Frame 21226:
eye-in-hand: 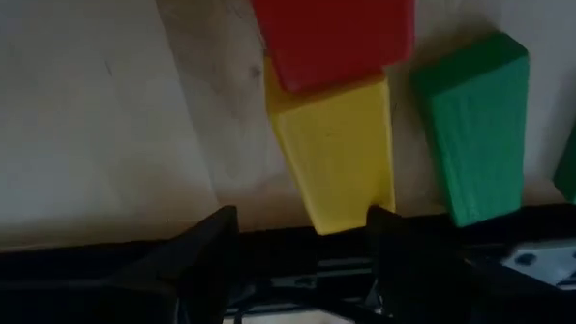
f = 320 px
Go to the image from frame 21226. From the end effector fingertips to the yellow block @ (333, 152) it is 1.3 inches.
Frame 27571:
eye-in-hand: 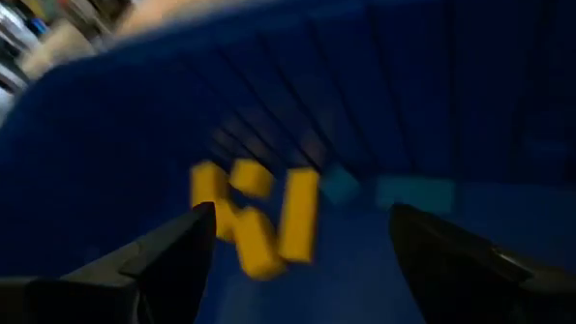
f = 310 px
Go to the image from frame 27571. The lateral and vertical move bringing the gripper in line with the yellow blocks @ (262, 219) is 0.9 inches to the left and 4.4 inches down.
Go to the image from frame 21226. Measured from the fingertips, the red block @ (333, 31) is 2.5 inches away.
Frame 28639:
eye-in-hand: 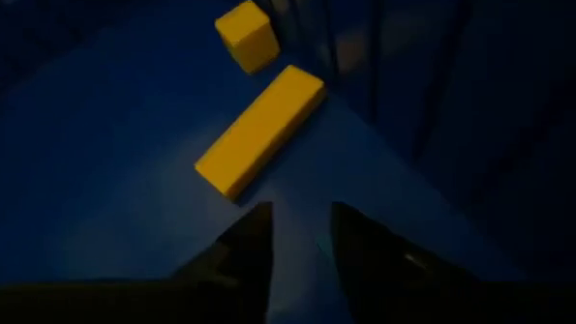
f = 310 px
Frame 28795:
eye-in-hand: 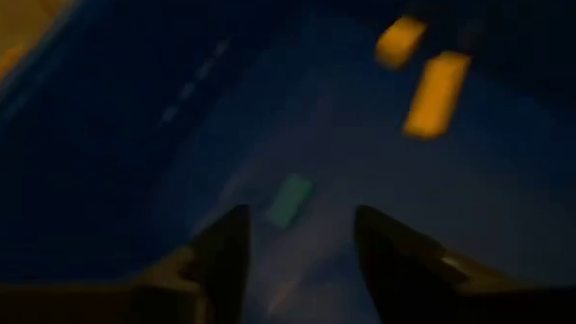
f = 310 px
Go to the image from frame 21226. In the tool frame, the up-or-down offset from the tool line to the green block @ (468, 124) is 1.3 inches up.
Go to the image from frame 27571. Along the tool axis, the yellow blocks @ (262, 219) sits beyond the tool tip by 7.3 inches.
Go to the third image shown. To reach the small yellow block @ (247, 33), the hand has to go left.
